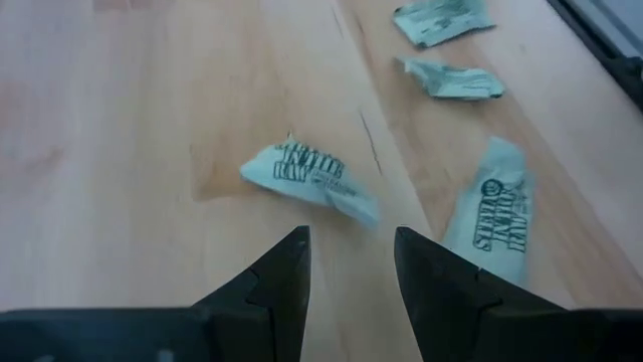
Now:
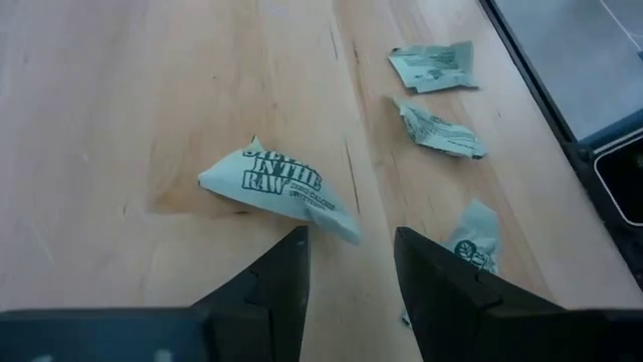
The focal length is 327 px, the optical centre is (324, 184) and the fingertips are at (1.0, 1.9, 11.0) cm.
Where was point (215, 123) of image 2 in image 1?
[239, 119]
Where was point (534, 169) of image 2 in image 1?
[569, 94]
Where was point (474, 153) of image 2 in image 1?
[492, 93]
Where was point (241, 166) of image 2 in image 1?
[273, 158]
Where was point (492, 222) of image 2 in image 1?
[518, 155]
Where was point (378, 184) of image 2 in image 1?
[396, 142]
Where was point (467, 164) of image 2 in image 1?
[487, 104]
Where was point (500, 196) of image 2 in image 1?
[528, 128]
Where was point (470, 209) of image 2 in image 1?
[493, 148]
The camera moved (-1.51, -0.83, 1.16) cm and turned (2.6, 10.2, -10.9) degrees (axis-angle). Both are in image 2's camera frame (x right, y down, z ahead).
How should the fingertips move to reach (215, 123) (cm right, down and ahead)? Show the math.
Match in image 1: (239, 119)
Lens distortion: small
Without the rotation = (239, 119) rotated by (-2.6, -10.2, 10.9) degrees = (188, 109)
Disparity in x = 188 − 215 = -27 px
Pixels from centre = 188 − 324 = -136 px
Depth = (focal length × move right − pixels from centre × move ahead) ÷ disparity = (327 × (-1.51) − (-136) × 1.16) ÷ (-27) = (-493.77 − (-157.76)) ÷ (-27) = -336.01 ÷ (-27) = 12.4 cm
Right of the camera = (x − centre x) × depth ÷ focal length = (215 − 324) × 12.4 ÷ 327 = -4.1 cm
Down from the camera = (y − centre y) × depth ÷ focal length = (123 − 184) × 12.4 ÷ 327 = -2.3 cm
Offset = (right, down, depth) − fingertips = (-4.1, -2.3, 12.4) − (1.0, 1.9, 11.0) = (-5.1, -4.2, 1.4) cm
Between the fingers? no
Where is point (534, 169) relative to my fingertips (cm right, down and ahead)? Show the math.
Match in image 1: (569, 94)
Lens distortion: small
Without the rotation = (569, 94) rotated by (-2.6, -10.2, 10.9) degrees = (496, 156)
Disparity in x = 496 − 534 = -38 px
Pixels from centre = 496 − 324 = 172 px
Depth = (focal length × move right − pixels from centre × move ahead) ÷ disparity = (327 × (-1.51) − 172 × 1.16) ÷ (-38) = (-493.77 − 199.52) ÷ (-38) = -693.29 ÷ (-38) = 18.2 cm
Right of the camera ≈ 11.8 cm
Down from the camera ≈ -0.8 cm
Offset = (right, down, depth) − fingertips = (11.8, -0.8, 18.2) − (1.0, 1.9, 11.0) = (10.8, -2.7, 7.2) cm
Between the fingers? no
